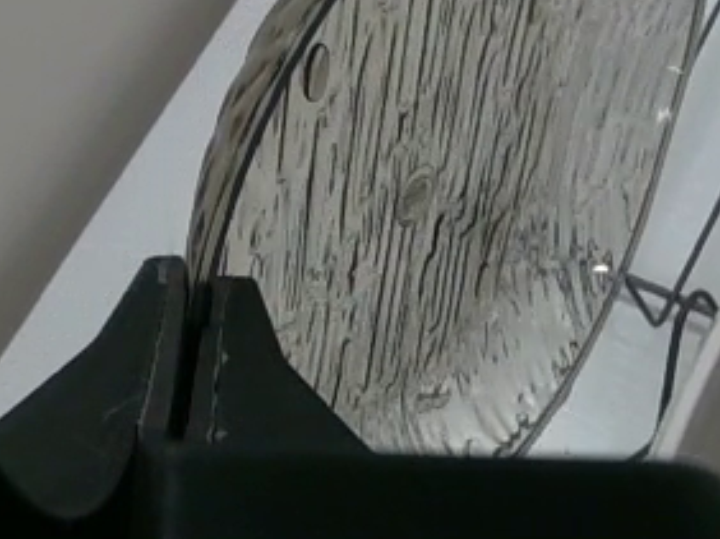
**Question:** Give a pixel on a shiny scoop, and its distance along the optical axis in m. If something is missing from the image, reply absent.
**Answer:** absent

**Question:** Give a pixel on a translucent grey plate, and its distance along the optical axis in m. If something is missing from the image, reply absent.
**Answer:** (476, 144), 0.195 m

**Question:** Length of the straight line joining point (575, 151) and point (243, 325) (m)? Leave out the unit.
**Answer:** 0.121

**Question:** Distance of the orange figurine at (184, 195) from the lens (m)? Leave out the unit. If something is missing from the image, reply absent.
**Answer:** absent

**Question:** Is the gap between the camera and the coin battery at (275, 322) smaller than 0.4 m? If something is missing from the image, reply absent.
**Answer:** absent

